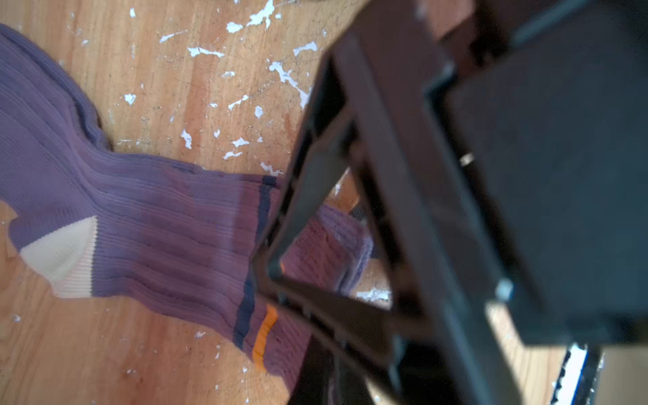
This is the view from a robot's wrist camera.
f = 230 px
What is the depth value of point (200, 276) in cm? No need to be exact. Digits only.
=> 15
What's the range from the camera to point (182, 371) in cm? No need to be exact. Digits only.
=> 15
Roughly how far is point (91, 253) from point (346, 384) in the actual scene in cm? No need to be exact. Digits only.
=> 19
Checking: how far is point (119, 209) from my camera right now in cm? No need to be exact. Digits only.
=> 15
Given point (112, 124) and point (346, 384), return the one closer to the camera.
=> point (346, 384)
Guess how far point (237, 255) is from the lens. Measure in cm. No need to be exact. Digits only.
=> 14
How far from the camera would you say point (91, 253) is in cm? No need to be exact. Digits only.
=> 15
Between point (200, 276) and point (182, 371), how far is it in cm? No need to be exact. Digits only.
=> 7
